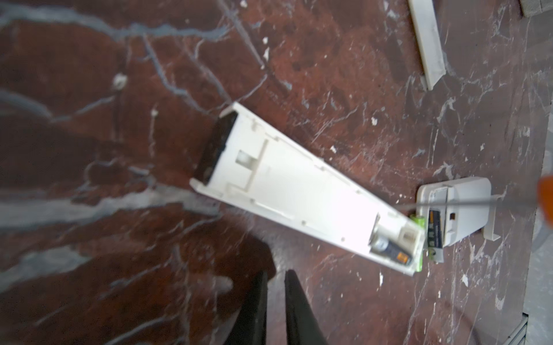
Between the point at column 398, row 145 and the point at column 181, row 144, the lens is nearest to the point at column 181, row 144.
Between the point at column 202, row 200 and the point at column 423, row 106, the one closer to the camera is the point at column 202, row 200.
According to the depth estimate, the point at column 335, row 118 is 0.115 m from the camera.
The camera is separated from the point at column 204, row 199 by 0.081 m.
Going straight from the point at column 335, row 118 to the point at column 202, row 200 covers 0.084 m.
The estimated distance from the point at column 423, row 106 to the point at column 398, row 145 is 0.047 m.
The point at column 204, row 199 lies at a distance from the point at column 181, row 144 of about 0.023 m.
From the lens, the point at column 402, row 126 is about 0.150 m away.
